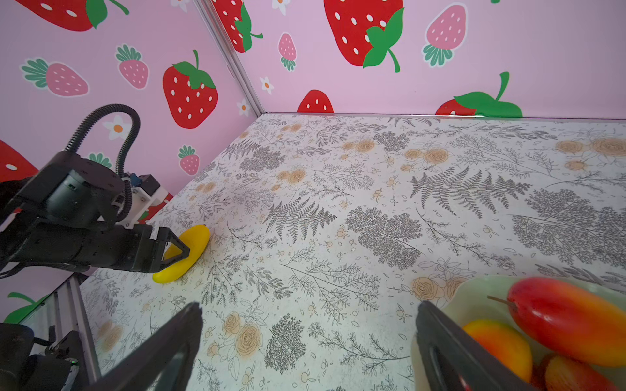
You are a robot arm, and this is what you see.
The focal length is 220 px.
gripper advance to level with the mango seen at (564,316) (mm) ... 34
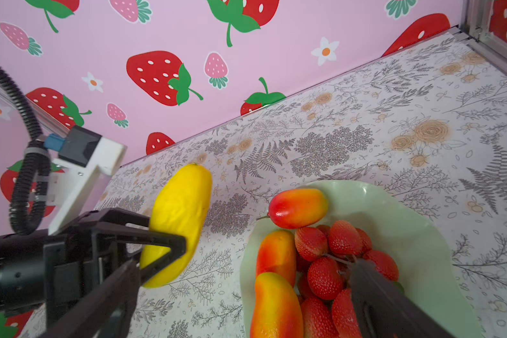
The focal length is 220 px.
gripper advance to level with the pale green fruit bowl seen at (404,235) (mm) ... 107
